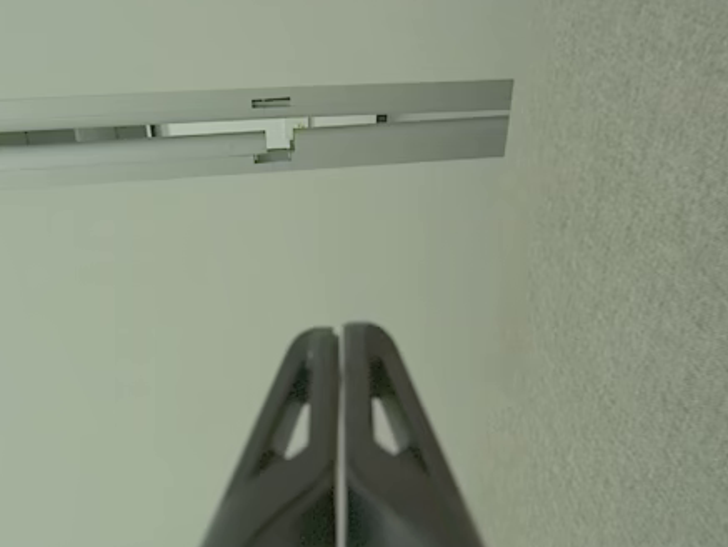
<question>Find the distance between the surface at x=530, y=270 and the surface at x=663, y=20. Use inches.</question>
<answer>6.0</answer>
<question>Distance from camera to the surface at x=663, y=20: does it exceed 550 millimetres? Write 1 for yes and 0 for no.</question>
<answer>0</answer>
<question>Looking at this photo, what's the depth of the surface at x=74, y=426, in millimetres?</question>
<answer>921</answer>
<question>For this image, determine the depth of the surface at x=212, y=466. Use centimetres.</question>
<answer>96.7</answer>
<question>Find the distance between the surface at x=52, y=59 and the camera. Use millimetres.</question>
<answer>703</answer>
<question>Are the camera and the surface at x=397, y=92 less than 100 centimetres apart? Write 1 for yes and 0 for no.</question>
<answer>1</answer>
